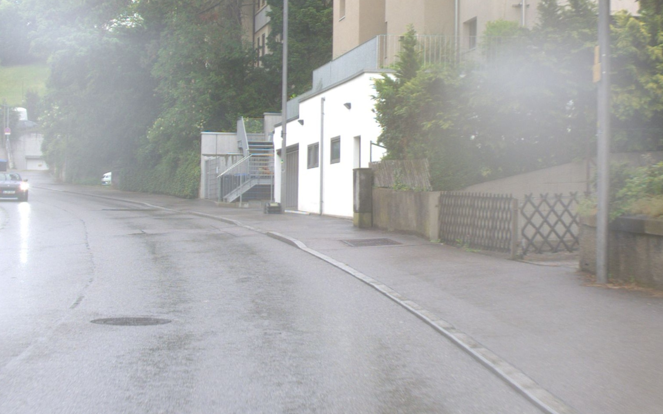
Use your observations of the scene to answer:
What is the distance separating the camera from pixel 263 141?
207 feet

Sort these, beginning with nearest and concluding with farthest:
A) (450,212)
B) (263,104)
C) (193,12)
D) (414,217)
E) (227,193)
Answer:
(450,212) → (414,217) → (227,193) → (263,104) → (193,12)

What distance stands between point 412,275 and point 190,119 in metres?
44.5

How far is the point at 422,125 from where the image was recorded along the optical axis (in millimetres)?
29880

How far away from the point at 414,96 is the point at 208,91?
3476 cm

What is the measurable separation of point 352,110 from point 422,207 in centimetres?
1188

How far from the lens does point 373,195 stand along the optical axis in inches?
1305

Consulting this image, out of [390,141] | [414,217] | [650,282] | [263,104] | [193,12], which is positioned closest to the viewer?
[650,282]

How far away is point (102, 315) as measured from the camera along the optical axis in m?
15.4

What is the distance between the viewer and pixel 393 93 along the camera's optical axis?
31.3 m

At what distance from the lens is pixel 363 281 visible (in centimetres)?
1995

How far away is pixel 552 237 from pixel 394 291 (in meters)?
9.64

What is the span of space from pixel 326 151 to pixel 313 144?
1290mm

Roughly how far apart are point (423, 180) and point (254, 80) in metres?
37.4

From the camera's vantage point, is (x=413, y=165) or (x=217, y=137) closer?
(x=413, y=165)

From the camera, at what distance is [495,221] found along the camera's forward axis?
80.1 feet

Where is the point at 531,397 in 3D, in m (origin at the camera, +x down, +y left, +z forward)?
(1.26, -1.33, 9.94)

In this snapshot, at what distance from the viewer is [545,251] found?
2246 centimetres

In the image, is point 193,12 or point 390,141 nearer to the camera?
point 390,141

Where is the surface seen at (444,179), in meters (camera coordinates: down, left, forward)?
(-0.50, -2.08, 27.48)

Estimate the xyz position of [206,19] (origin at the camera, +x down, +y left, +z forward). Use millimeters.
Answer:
(-8134, 5438, 64958)

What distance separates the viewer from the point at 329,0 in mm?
63710

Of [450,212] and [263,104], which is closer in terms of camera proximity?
[450,212]
